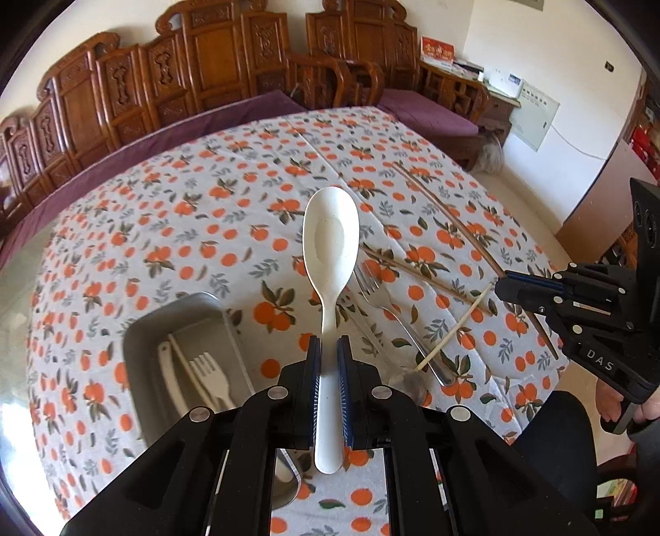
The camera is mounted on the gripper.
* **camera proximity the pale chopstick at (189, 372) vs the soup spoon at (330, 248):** The soup spoon.
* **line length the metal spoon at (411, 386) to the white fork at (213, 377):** 20.0 cm.
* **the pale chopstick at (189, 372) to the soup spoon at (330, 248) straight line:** 20.7 cm.
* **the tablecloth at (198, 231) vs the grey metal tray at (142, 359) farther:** The tablecloth.
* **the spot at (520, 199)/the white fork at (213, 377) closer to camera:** The white fork at (213, 377).
